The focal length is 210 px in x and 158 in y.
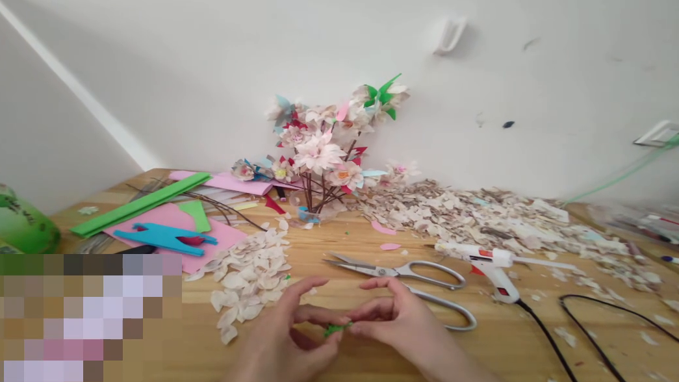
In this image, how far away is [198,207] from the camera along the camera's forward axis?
1.320 feet

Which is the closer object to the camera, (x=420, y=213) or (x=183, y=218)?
(x=183, y=218)

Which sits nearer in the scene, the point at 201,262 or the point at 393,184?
the point at 201,262

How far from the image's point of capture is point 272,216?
0.42 m

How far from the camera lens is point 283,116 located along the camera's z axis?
43.2 cm

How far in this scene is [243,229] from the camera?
1.238 ft

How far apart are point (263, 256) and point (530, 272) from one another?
1.535 ft

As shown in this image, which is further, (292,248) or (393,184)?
(393,184)

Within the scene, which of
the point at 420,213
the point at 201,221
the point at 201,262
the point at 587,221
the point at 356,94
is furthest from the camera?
the point at 587,221

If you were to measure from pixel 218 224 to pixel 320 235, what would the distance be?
193mm

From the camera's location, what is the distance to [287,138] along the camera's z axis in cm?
40.7

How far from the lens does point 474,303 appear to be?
1.024 feet

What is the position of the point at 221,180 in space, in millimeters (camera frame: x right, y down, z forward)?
(-295, -36, 504)

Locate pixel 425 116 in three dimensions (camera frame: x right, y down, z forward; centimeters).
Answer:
(19.5, -22.5, 47.8)

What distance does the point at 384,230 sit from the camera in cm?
43.3

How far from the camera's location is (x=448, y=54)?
397mm

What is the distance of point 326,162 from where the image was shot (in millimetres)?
336

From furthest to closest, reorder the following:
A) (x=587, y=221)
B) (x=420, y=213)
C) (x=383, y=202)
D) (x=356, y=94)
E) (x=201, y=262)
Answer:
(x=587, y=221) → (x=383, y=202) → (x=420, y=213) → (x=356, y=94) → (x=201, y=262)

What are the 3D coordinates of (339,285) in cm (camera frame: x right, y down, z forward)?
(-0.1, 18.0, 29.6)

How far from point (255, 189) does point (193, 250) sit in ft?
0.69

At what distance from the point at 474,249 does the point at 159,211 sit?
1.832ft

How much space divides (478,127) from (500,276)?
427mm

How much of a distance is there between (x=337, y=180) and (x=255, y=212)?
198 mm
